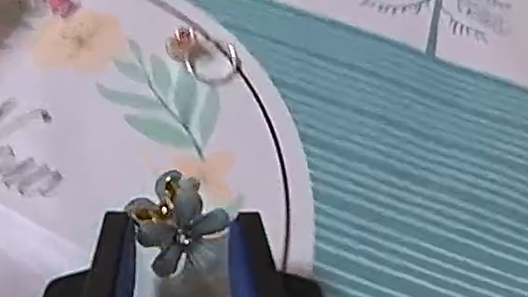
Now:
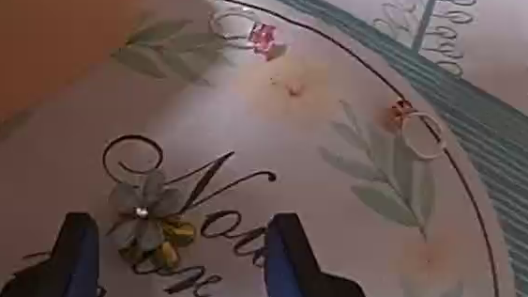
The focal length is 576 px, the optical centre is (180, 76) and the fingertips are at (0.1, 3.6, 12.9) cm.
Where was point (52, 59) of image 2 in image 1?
out of view
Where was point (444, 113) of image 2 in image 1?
[246, 37]
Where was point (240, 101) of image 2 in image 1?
[31, 56]
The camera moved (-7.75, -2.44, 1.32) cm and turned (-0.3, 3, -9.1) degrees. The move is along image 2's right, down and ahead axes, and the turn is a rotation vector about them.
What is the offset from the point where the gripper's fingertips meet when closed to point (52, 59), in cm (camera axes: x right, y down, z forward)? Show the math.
Same point in image 1: out of view, so can't triangulate
Depth: about 15.7 cm
Right of the camera = (x - centre x) * depth / focal length = (52 - 180) * 15.7 / 576 = -3.5 cm
Down from the camera = (y - centre y) * depth / focal length = (59 - 76) * 15.7 / 576 = -0.5 cm
Offset = (right, down, depth) - fingertips = (-3.5, -0.5, 15.7) - (0.1, 3.6, 12.9) = (-3.6, -4.1, 2.8) cm
Would the fingertips close on that exact spot? no
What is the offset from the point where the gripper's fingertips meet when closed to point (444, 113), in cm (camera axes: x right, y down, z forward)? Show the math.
Same point in image 1: (246, 37)
Lens distortion: too large to triangulate
Depth: about 18.4 cm
Right of the camera: about 9.1 cm
Down from the camera: about 1.3 cm
Offset = (right, down, depth) - fingertips = (9.1, 1.3, 18.4) - (0.1, 3.6, 12.9) = (9.0, -2.3, 5.5) cm
Would the fingertips close on that exact spot? no
